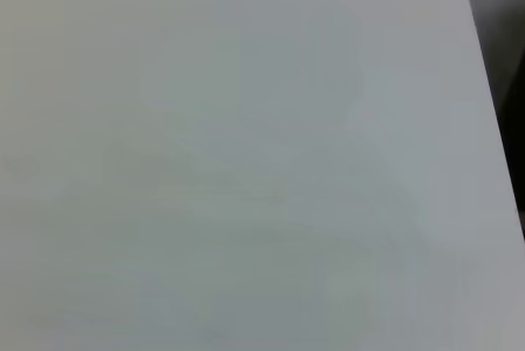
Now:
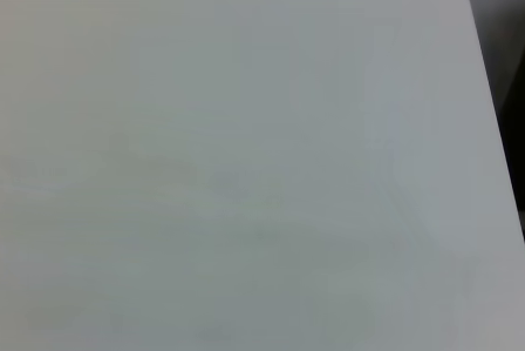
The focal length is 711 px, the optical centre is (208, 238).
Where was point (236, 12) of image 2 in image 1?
[235, 12]
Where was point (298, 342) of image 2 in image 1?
[297, 342]
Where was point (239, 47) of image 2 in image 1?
[239, 48]
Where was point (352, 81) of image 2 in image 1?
[351, 81]
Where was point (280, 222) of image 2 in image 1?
[280, 222]
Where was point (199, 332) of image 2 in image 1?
[199, 332]
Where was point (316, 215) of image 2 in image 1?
[316, 215]
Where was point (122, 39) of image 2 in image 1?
[122, 39]
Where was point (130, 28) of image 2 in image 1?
[130, 29]
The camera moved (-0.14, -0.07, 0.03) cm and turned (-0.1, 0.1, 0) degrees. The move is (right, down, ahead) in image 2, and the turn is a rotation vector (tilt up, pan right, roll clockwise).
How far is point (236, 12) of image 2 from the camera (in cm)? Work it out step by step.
In image 1: (235, 12)
Lens distortion: small
Corrected for the turn = (235, 12) rotated by (0.1, -0.1, 0) degrees = (234, 11)
Shift in x = 234 - 236 = -2 px, too small to triangulate
Depth ~ 68.7 cm
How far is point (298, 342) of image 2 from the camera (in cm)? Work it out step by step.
In image 1: (297, 342)
Lens distortion: small
Corrected for the turn = (297, 342) rotated by (0.1, -0.1, 0) degrees = (296, 341)
Shift in x = 296 - 298 = -2 px, too small to triangulate
Depth ~ 51.1 cm
